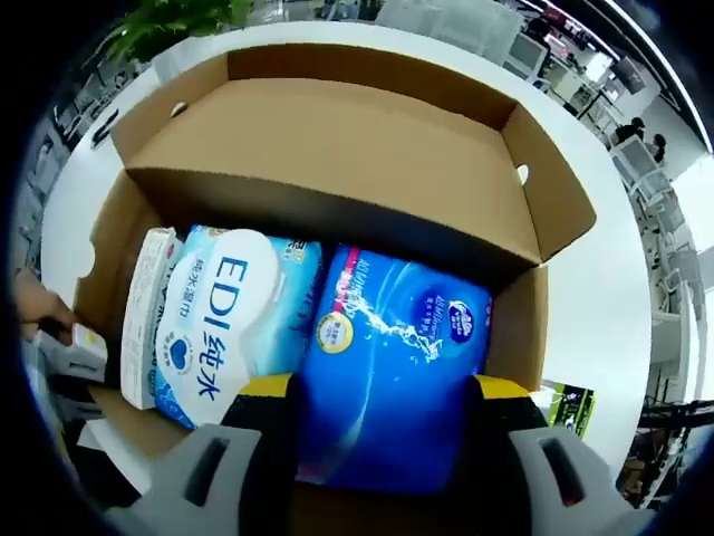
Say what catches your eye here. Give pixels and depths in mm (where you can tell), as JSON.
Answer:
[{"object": "open brown cardboard shoe box", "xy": [336, 145]}, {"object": "green plant", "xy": [167, 28]}, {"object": "small printed card", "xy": [563, 402]}, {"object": "round white table", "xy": [602, 302]}, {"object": "dark-blue soft tissue pack", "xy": [391, 369], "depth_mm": 102}]

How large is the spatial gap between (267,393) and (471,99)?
259mm

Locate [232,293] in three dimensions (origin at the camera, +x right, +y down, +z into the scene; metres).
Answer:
(-0.069, 0.010, 0.100)

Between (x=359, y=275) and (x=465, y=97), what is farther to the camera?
(x=465, y=97)

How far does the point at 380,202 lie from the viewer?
10.1cm

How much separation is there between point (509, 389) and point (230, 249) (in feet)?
0.503

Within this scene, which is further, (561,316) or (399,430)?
(561,316)

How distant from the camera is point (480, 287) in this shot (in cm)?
12.4

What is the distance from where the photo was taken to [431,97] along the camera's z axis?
0.546 ft

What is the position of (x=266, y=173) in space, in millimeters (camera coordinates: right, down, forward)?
(-50, -46, 95)

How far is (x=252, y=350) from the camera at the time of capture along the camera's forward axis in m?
0.094

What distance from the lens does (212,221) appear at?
0.126 m

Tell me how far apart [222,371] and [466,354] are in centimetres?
12.2

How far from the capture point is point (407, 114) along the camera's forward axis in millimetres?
146

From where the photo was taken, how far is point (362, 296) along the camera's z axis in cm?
11.1

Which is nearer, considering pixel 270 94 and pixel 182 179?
pixel 182 179

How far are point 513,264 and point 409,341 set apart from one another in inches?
2.74

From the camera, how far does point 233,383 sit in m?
0.086
